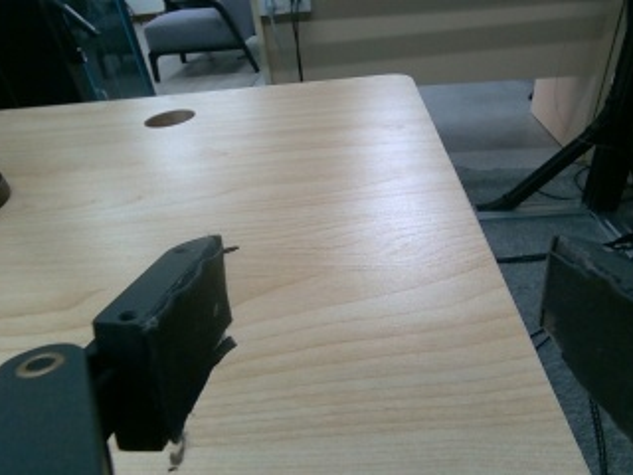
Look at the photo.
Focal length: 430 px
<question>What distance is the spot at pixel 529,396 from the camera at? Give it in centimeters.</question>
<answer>14.5 cm.</answer>
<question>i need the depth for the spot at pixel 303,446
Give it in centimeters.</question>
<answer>14.2 cm.</answer>
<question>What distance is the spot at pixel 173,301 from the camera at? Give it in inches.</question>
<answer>2.9 in.</answer>
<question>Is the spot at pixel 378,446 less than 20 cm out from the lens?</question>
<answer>Yes.</answer>
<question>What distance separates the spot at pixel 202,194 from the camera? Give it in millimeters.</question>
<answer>297 mm.</answer>
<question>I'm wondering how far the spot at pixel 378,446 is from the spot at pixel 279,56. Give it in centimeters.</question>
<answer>151.7 cm.</answer>
